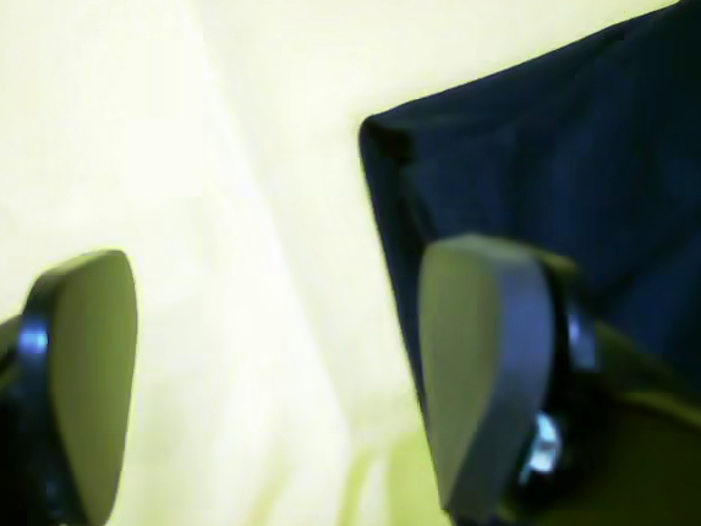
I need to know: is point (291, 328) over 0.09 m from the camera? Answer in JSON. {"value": true}
